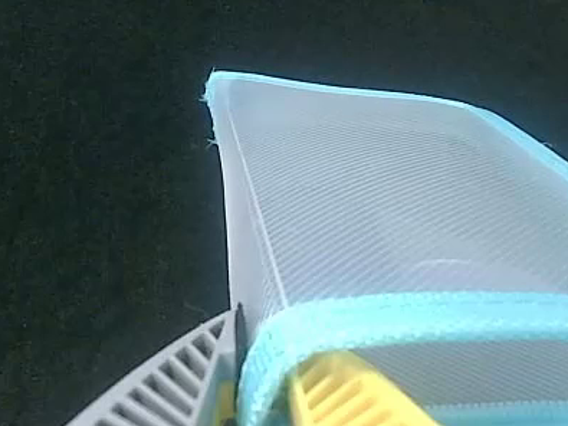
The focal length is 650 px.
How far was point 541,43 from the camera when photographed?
1.266 feet

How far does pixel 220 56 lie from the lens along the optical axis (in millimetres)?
385

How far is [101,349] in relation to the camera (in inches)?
11.26

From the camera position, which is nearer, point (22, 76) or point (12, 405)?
point (12, 405)

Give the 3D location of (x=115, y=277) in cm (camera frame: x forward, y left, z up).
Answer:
(30.6, 7.7, -3.0)

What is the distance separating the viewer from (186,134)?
13.93 inches

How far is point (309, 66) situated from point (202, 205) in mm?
111

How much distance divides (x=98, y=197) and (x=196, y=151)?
5.4 cm

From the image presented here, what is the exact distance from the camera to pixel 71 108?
14.31 inches

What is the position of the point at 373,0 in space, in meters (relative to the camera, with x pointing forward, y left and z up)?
(0.410, -0.056, 0.132)

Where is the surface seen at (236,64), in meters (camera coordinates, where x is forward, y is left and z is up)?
(0.381, 0.027, 0.085)

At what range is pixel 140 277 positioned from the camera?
1.002 ft

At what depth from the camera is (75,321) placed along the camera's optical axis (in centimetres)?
29.4

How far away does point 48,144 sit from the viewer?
1.147 ft

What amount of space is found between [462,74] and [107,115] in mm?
200

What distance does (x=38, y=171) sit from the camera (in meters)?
0.340

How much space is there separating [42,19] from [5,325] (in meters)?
0.197

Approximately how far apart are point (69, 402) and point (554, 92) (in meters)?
0.297

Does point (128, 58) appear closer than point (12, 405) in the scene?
No

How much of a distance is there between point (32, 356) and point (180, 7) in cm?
22.6
